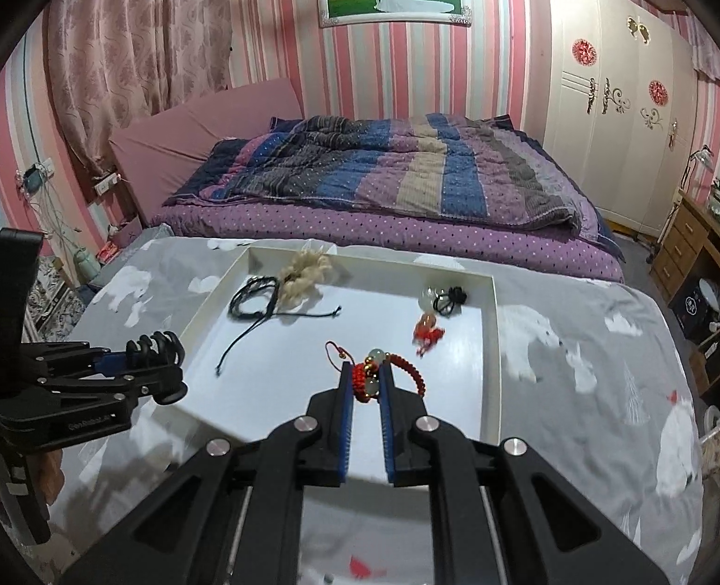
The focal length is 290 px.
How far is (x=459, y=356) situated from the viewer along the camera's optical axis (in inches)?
10.93

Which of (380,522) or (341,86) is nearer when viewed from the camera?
(380,522)

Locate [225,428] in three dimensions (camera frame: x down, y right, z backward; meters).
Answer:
(0.131, -0.130, -0.232)

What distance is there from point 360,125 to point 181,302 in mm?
1552

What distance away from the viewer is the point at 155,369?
154 millimetres

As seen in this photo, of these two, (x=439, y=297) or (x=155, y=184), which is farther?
(x=155, y=184)

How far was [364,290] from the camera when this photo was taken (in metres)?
0.351

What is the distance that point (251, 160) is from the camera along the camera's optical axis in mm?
1378

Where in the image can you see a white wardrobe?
[620, 105]

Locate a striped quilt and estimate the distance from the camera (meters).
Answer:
(387, 175), 1.118 meters

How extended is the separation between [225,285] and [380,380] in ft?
0.977

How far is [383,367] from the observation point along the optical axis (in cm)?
11.7

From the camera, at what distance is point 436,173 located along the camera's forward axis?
112.5cm

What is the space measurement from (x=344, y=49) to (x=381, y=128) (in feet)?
4.184

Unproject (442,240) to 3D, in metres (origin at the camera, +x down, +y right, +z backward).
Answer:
(-0.168, 0.266, -0.892)

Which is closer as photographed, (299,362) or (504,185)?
(299,362)

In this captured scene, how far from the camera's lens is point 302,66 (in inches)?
83.04

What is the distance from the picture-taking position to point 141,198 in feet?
3.706

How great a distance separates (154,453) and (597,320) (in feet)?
1.802
